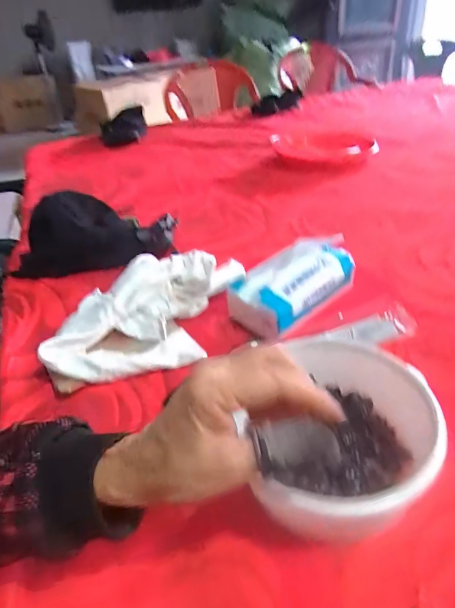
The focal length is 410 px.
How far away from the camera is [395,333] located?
1.584ft

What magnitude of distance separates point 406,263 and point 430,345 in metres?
0.182

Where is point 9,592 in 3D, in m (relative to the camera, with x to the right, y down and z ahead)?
(-0.161, 0.213, 0.299)

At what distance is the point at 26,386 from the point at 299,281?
1.173ft

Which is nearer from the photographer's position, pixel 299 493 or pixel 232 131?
pixel 299 493

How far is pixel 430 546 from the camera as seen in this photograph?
0.979 ft

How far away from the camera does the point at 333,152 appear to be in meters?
1.040

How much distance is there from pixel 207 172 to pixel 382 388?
2.687 ft

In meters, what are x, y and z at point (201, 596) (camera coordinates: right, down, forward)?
(-0.019, 0.208, 0.288)

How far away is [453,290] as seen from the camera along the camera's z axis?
0.537 m

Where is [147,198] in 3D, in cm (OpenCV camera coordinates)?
(-20.0, -26.4, 101.7)

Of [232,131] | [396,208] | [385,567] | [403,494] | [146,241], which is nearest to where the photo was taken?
[403,494]

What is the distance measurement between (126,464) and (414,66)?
2587mm

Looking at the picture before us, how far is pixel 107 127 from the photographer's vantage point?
1.531m

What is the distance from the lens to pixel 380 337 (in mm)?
481

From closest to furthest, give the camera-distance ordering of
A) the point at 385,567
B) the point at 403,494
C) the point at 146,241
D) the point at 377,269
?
the point at 403,494 < the point at 385,567 < the point at 377,269 < the point at 146,241

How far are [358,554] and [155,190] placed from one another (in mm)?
903

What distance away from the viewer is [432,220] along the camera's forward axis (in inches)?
28.56

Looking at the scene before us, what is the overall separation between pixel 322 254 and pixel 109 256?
14.76 inches

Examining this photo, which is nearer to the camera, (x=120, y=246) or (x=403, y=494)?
(x=403, y=494)

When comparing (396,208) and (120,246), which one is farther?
(396,208)

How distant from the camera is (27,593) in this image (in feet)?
0.979

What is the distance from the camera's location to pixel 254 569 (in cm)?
29.9
